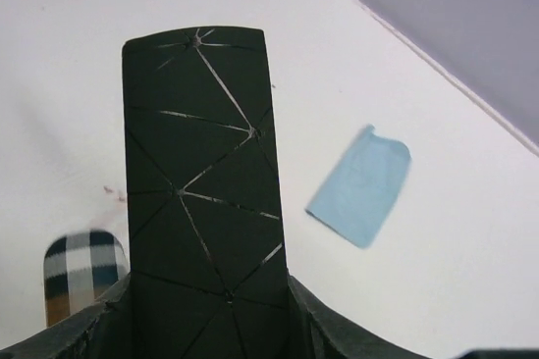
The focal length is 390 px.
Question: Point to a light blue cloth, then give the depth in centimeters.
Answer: <361, 186>, 39.0 centimeters

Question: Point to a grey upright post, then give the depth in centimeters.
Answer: The camera can't see the grey upright post from here.

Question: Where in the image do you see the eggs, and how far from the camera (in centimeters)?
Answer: I can't find the eggs in this picture.

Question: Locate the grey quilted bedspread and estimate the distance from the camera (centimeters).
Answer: I'd need a view that shows the grey quilted bedspread, and this one doesn't.

